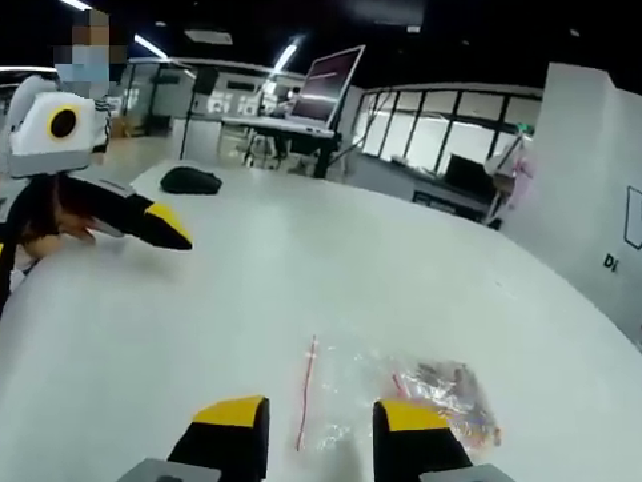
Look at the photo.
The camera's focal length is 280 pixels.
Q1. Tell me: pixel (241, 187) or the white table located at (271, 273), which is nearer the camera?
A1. the white table located at (271, 273)

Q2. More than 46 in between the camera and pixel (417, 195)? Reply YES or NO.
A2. YES

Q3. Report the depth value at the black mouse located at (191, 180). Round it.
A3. about 0.42 m

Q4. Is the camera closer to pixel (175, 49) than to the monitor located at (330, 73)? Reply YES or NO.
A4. NO

